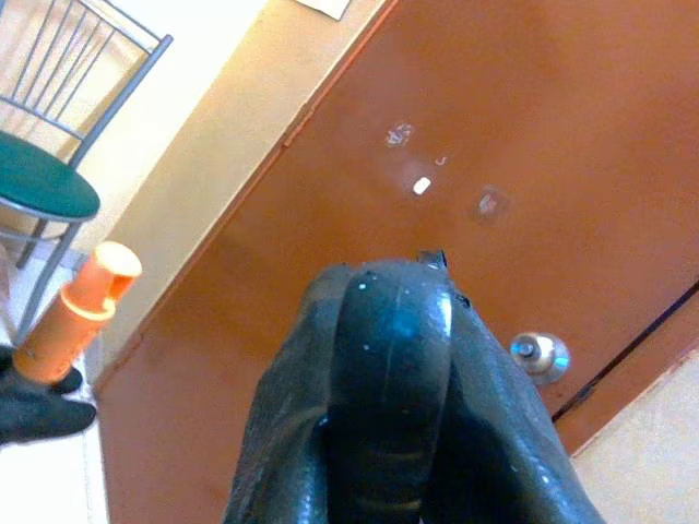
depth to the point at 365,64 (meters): 0.927
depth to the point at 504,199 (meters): 0.616
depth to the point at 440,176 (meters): 0.716
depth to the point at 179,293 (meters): 1.110
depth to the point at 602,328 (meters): 0.486
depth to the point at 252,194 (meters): 1.039
